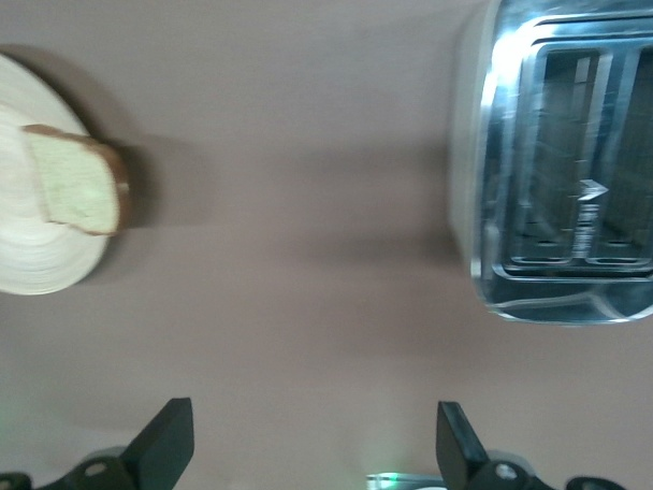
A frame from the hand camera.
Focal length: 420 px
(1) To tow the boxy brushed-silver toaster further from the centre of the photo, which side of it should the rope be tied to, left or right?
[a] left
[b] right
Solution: [b] right
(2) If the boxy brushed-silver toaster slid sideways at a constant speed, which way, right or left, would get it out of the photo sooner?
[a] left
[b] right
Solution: [b] right
